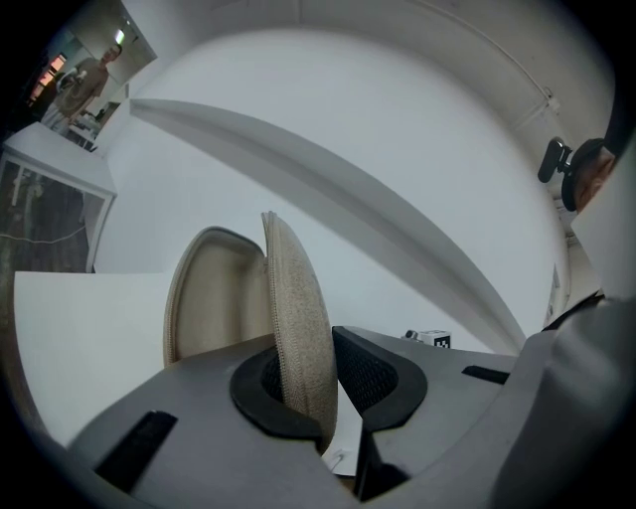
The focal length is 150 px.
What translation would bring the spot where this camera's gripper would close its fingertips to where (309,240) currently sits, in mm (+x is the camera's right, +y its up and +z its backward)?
(-54, 107, -434)

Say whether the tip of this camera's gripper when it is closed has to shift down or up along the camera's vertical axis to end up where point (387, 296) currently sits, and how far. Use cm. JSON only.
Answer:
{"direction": "down", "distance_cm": 10.7}

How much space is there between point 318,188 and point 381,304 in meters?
0.51

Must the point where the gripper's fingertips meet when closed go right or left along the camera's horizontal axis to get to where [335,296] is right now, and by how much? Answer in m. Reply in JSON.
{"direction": "right", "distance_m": 0.040}

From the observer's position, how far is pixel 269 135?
0.47 m

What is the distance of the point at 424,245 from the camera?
0.54 metres

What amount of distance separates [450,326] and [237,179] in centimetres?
116.2

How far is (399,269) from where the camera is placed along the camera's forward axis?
54.9 cm

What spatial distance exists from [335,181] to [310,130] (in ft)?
0.66

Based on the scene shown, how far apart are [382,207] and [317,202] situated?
241 mm

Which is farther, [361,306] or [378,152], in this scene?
[361,306]

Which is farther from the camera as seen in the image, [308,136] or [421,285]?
[421,285]

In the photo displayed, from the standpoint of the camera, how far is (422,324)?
528 millimetres

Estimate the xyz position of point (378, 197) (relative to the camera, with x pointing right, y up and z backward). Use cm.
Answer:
(19.0, 19.5, -47.4)

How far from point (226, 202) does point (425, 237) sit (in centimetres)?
79.8

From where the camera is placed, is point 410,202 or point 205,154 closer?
point 410,202

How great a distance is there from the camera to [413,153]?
421 millimetres

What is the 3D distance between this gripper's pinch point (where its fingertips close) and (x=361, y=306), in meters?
0.46

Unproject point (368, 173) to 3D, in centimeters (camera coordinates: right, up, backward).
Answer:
(13.6, 24.1, -40.3)

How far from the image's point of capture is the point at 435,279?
1.809ft

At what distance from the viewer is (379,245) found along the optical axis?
55.4 cm

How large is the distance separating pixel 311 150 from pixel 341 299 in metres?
0.53

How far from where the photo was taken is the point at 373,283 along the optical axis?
539 millimetres

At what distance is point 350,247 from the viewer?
1.798 feet

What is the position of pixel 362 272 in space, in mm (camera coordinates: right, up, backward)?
(148, -67, -541)
